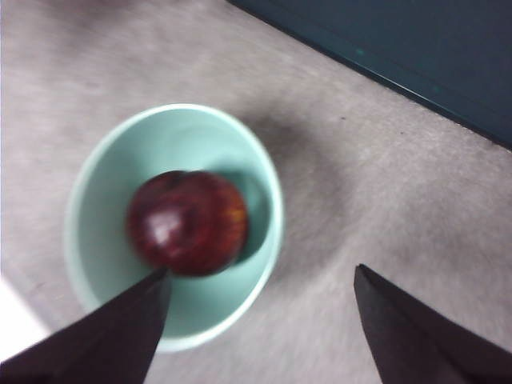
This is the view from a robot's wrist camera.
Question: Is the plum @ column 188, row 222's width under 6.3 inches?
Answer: Yep

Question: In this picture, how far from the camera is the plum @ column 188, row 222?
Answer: Approximately 7 inches

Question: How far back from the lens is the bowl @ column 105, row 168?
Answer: Approximately 8 inches

